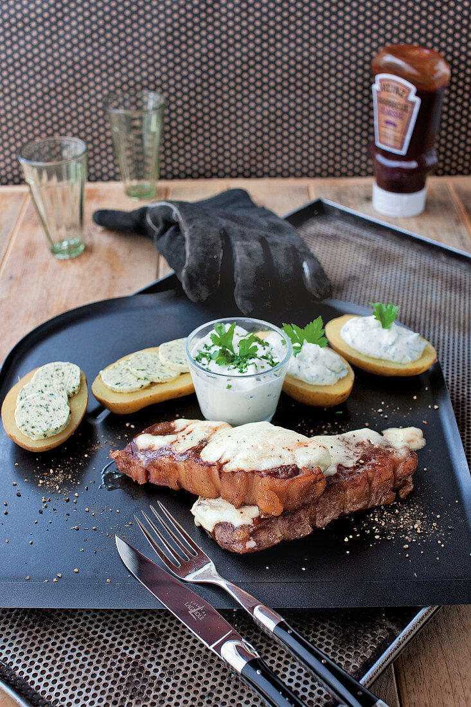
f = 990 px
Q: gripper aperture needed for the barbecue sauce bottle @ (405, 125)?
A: 6.5 cm
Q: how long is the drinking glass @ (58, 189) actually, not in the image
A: 12.1 cm
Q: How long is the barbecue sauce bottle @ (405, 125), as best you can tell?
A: 17.4 cm
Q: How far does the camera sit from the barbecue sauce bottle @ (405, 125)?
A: 100.1 cm
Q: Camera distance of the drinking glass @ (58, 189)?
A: 96.8 cm
